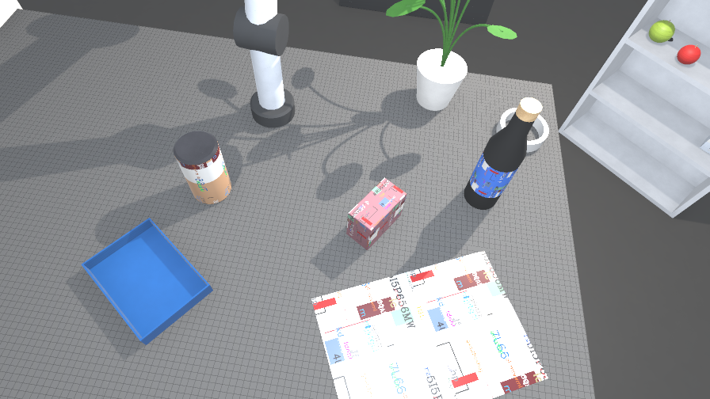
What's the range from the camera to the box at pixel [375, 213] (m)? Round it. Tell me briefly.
Looks like 0.68m.
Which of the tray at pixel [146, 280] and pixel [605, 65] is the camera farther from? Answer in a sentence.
Pixel [605, 65] is farther.
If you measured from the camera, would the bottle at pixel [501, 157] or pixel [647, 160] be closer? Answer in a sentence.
The bottle at pixel [501, 157] is closest.
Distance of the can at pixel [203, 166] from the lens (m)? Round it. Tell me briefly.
Roughly 0.66m from the viewpoint.
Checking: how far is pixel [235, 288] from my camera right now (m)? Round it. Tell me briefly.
Approximately 0.68m.
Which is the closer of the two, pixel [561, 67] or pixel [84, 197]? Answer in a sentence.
Pixel [84, 197] is closest.
